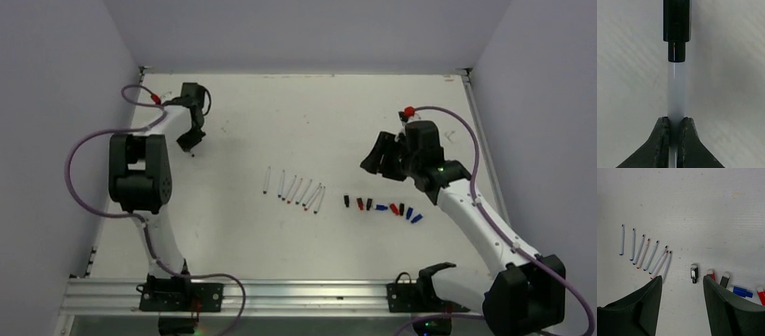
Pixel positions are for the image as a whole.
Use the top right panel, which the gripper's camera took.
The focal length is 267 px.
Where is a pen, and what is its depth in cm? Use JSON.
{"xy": [676, 87], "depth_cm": 15.6}
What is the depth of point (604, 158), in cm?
19.3
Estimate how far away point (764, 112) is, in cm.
17.1
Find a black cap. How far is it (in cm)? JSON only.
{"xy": [677, 16], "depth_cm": 12.8}
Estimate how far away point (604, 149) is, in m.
0.191
